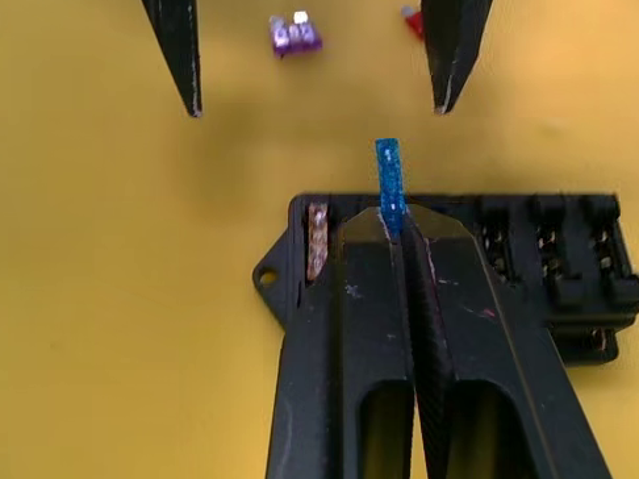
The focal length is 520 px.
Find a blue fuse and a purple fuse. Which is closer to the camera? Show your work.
Blue fuse: at (392, 199), depth ~ 9.8 cm
Purple fuse: at (299, 36), depth ~ 19.3 cm
Comparison: 9.8 < 19.3
Answer: blue fuse
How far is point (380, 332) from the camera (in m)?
0.063
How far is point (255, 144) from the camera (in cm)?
17.8
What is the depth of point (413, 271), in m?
0.076
